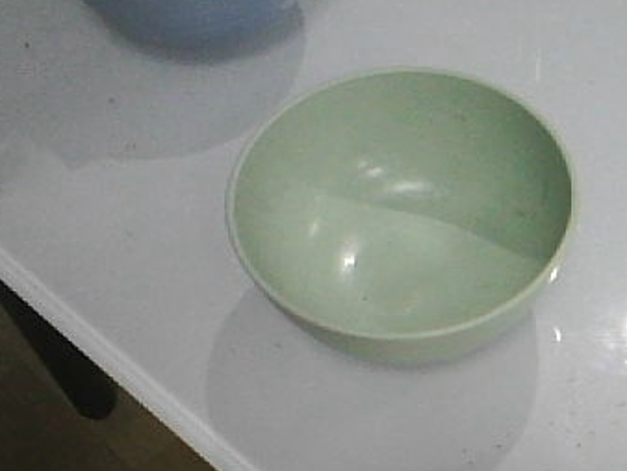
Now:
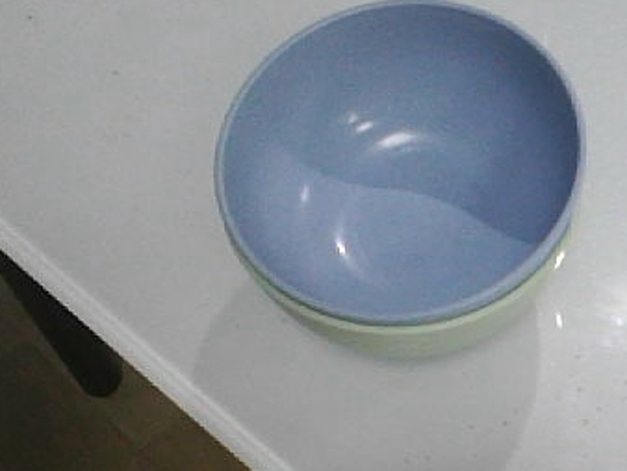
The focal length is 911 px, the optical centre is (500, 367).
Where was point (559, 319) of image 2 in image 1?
[553, 343]
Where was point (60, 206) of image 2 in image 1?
[58, 231]
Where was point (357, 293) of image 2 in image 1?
[352, 317]
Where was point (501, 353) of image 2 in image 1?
[496, 376]
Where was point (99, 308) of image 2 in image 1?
[96, 332]
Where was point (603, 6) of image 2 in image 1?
[597, 34]
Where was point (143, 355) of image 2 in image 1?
[140, 378]
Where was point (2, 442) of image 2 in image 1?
out of view
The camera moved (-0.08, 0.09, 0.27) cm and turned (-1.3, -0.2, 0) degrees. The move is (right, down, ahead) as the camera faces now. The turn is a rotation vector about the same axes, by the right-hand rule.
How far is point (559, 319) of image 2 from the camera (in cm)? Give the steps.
Match in image 1: (553, 343)
Lens distortion: small
Without the rotation = (553, 343) rotated by (1.3, 0.2, 0) degrees = (556, 322)
Disparity in x = 556 - 559 = -3 px, too small to triangulate
Depth by eye: about 38.3 cm
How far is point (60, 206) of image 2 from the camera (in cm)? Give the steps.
Match in image 1: (58, 231)
Lens distortion: small
Without the rotation = (58, 231) rotated by (1.3, 0.2, 0) degrees = (60, 210)
Disparity in y = 210 - 206 = 4 px, too small to triangulate
Depth by eye: about 40.8 cm
